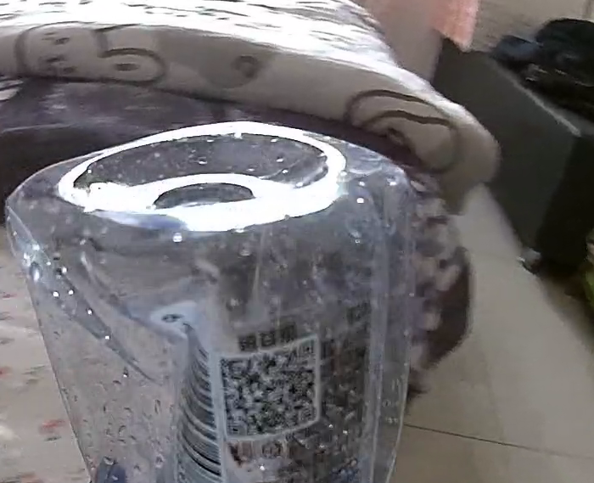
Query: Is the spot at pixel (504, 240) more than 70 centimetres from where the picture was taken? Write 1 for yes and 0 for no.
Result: 1
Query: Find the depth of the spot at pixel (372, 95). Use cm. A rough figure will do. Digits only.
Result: 60
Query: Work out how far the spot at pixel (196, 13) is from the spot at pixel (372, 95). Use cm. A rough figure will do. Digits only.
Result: 65
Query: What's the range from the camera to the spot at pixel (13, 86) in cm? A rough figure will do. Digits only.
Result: 58
